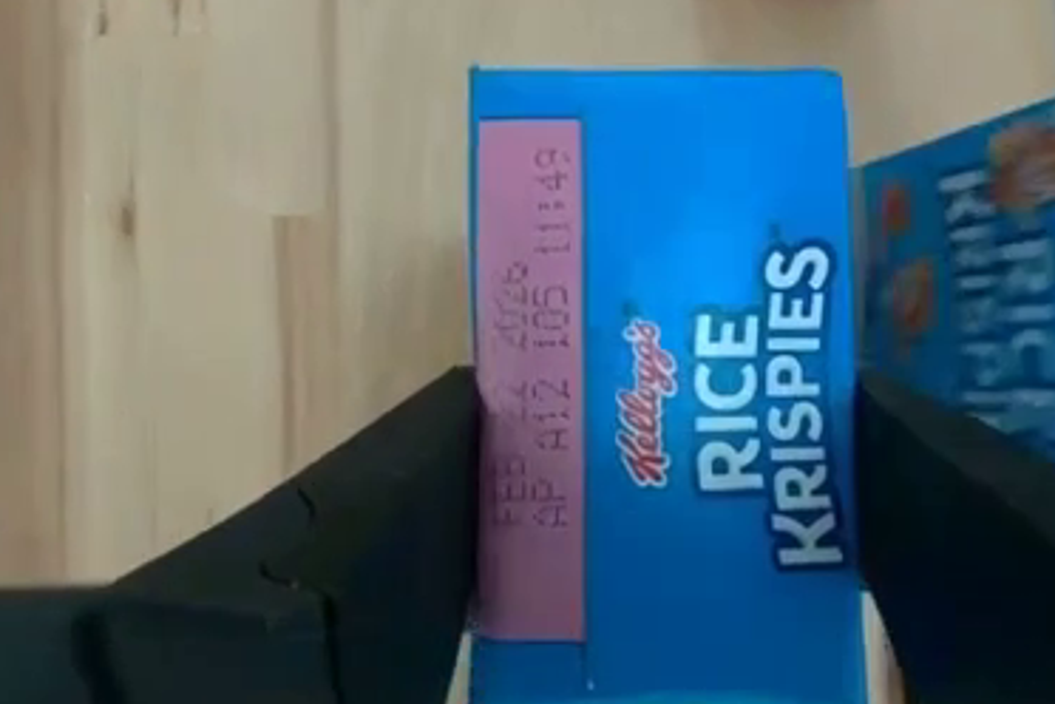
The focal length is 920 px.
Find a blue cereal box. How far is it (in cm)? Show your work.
Position in the image: (662, 396)
Opposite edges: (483, 398), (852, 398)
Size in pixels = 852 - 483 = 369 px
Physical size ~ 3.9 cm
Depth = focal length * physical size / size in pixels = 920 * 3.9 / 369 = 9.7 cm
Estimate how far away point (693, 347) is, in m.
0.096
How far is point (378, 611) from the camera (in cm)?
6.9
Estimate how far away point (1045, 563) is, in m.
0.067
